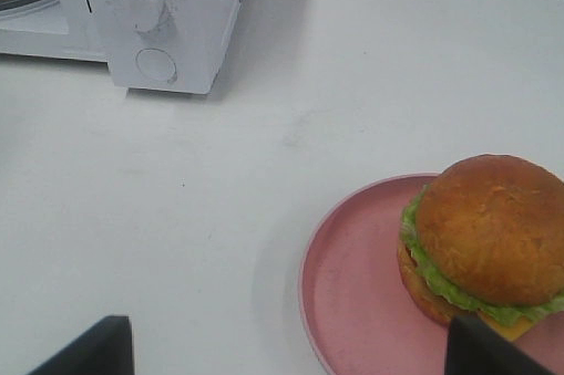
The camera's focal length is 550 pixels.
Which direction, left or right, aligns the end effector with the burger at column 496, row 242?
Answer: right
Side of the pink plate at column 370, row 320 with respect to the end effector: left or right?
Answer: right
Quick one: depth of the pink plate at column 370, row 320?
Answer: 376 mm
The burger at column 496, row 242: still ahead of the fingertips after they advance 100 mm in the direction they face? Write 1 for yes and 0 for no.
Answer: 1
